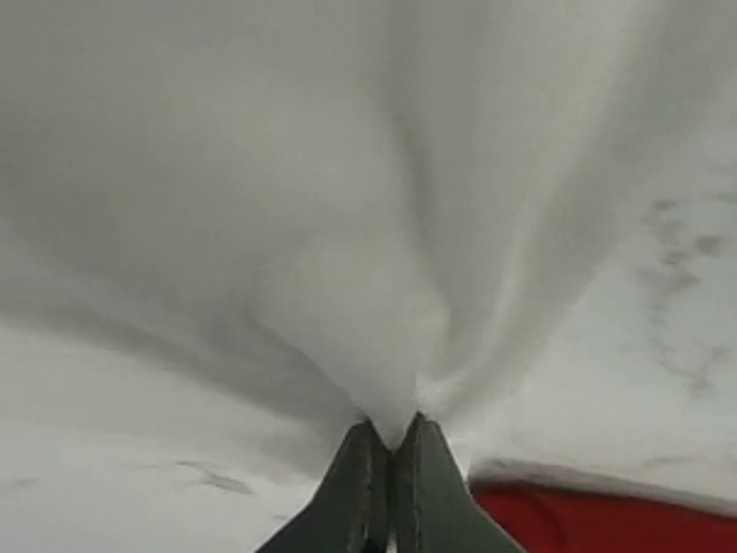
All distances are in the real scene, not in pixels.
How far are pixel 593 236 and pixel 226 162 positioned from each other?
2.01 inches

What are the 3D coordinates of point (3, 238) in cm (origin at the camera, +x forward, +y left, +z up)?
(13.1, 4.9, 0.5)

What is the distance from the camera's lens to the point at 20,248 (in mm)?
132

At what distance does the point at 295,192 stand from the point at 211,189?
0.011 m

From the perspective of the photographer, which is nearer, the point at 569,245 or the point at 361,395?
the point at 569,245

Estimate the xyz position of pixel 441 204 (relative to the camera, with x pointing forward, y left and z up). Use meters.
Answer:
(0.127, -0.010, 0.009)

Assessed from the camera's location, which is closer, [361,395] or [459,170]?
[459,170]

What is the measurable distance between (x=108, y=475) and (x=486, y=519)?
0.363 feet

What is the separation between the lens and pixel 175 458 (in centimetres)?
18.3

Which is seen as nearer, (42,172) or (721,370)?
(42,172)

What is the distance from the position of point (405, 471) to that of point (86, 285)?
5.5 centimetres

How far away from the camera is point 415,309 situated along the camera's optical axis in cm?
14.5

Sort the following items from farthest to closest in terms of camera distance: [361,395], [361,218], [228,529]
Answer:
[228,529], [361,395], [361,218]

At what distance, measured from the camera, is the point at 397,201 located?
12.6cm

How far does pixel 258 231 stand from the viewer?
0.428 feet

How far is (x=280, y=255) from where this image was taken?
0.135 meters

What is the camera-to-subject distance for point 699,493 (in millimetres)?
204

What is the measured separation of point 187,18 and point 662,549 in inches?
6.16

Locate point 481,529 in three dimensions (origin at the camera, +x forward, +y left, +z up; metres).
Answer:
(0.097, -0.012, -0.026)

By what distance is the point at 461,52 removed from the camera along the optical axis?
10.7 cm

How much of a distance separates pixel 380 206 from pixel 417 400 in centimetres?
4.8

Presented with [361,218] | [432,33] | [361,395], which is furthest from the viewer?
[361,395]

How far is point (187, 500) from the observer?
199 mm
